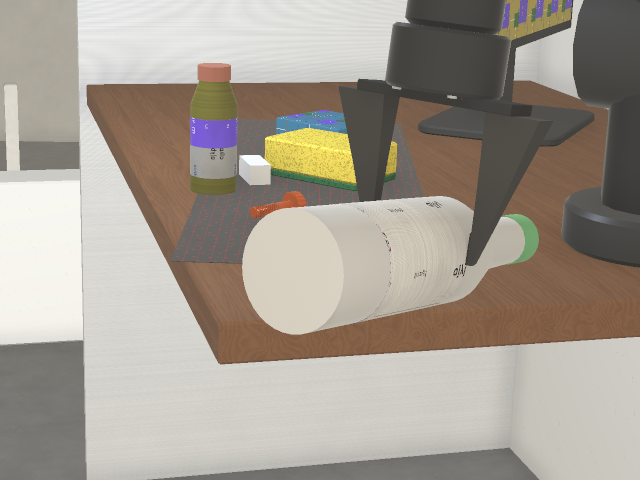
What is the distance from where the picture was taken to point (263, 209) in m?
1.056

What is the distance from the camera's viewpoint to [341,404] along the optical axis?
6.514 ft

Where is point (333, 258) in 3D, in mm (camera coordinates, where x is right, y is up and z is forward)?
(6, -9, 587)

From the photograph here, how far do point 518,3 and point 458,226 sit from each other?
876 mm

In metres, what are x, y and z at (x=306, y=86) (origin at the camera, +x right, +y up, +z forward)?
(-0.019, 0.216, 1.795)

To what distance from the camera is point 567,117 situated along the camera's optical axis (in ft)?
5.109

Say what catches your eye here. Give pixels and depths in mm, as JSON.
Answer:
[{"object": "block", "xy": [254, 169], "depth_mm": 1198}, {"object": "sponge", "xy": [318, 158], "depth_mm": 1206}]

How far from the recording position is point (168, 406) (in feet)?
6.273

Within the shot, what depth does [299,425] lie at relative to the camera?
1.977 metres

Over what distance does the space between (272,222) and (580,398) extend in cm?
130.5

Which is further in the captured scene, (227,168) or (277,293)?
(227,168)

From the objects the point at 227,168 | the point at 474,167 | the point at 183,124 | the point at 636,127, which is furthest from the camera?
the point at 183,124

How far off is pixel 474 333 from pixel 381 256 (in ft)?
0.928

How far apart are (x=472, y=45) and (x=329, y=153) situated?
0.557 meters

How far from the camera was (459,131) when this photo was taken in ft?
4.785

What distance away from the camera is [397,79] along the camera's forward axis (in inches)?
26.01

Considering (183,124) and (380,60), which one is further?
(380,60)

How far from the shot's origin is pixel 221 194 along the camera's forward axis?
1.161 m
